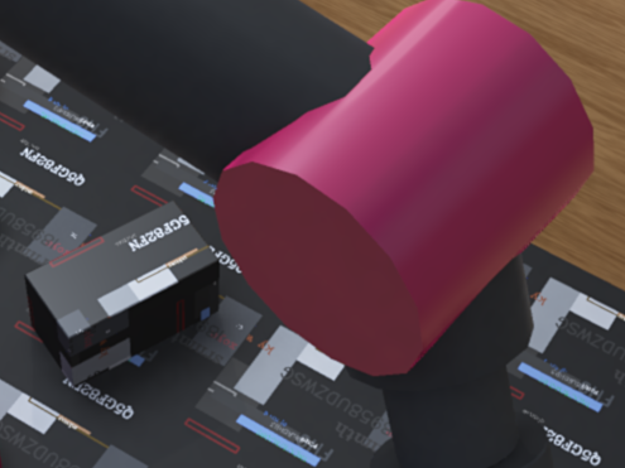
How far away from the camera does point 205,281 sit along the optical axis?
1292 millimetres

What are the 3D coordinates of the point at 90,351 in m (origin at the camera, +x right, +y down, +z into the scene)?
(-0.157, 0.083, 1.267)

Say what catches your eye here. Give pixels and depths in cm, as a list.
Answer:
- box (123, 293): 126.0 cm

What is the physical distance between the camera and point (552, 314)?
135.1cm

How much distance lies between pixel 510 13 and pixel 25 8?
97.0cm

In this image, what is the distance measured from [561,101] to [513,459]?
15.0 centimetres

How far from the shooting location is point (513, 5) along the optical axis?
5.238 ft

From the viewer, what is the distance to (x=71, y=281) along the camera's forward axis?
1.263 metres

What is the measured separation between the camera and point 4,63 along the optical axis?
4.805 ft

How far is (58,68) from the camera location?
0.700 m

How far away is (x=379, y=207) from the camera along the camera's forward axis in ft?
2.073

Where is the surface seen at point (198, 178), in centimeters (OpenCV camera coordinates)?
(-8.9, -4.4, 140.7)

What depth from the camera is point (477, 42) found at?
0.675 metres
